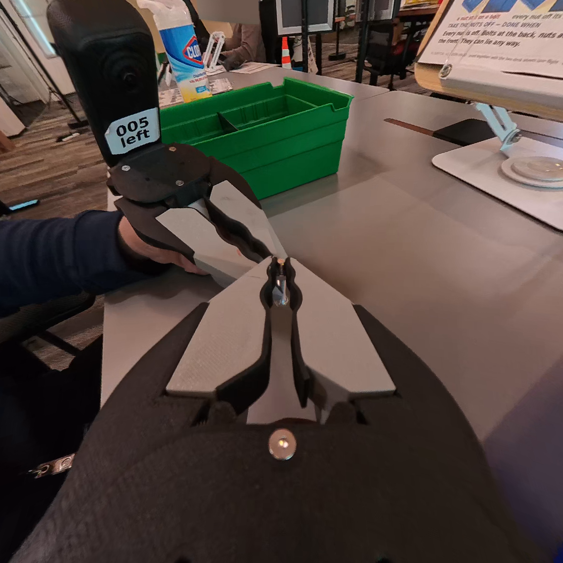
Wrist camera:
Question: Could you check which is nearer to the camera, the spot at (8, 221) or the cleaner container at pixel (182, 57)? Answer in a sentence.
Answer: The closer one is the spot at (8, 221).

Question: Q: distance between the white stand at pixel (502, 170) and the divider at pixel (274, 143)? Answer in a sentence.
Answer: They're about 31.4 cm apart.

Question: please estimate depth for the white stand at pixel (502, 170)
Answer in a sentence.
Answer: It's roughly 32.3 cm from the lens.

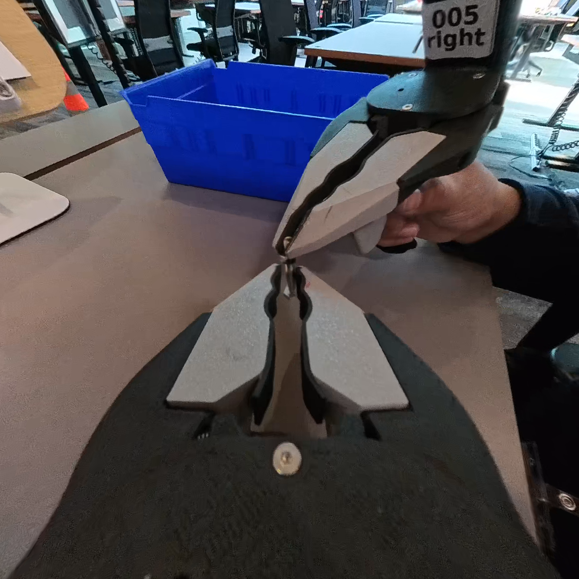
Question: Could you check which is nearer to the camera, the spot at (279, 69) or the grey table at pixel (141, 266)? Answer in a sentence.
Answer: The closer one is the grey table at pixel (141, 266).

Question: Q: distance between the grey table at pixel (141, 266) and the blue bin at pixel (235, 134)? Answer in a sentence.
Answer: They're about 16.9 cm apart.

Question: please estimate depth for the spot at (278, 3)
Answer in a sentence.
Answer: It's roughly 170.2 cm from the lens.

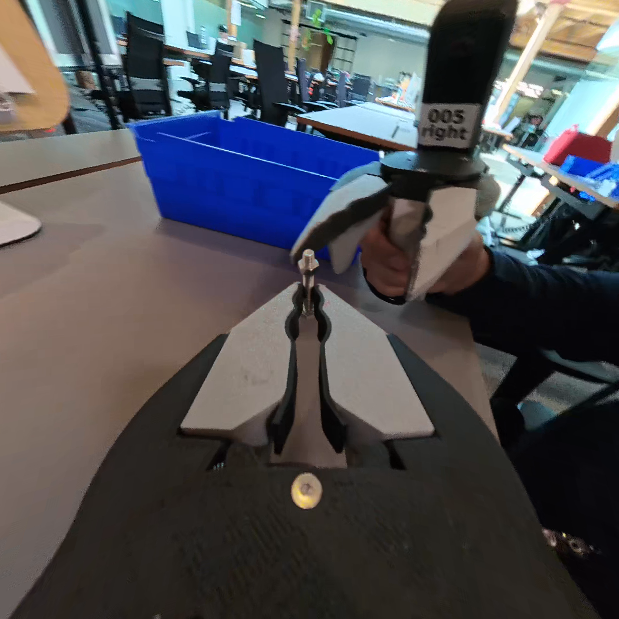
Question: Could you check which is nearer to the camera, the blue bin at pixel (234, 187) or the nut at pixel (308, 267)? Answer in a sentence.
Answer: The closer one is the nut.

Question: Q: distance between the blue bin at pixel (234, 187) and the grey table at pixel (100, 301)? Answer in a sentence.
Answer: They're about 17.7 cm apart.

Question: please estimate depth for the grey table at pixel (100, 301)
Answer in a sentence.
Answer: It's roughly 22.6 cm from the lens.

